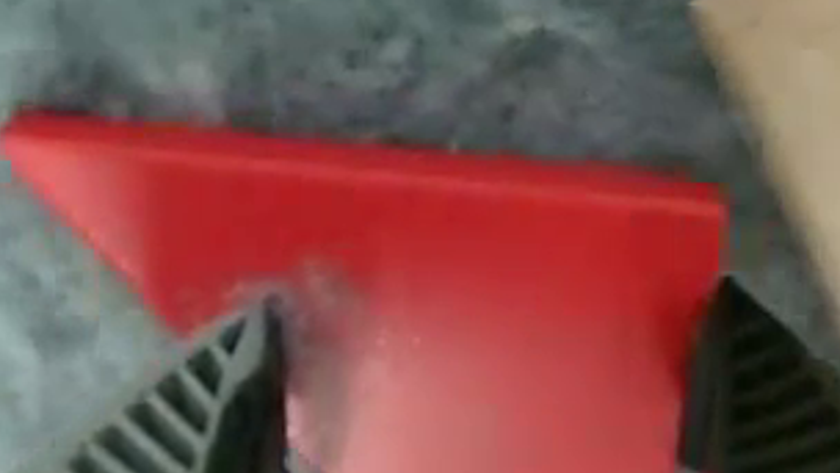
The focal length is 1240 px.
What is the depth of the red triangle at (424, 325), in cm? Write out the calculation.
True span ≈ 4.0 cm
Endpoints: (302, 448), (583, 166)
Span in the image = √((583 − 302)² + (448 − 166)²) = 398 px
Depth = focal length × true span / span in the image = 1240 × 4.0 / 398 = 12.5 cm
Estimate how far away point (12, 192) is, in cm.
11.8
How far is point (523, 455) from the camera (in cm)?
12.7
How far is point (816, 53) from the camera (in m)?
0.11
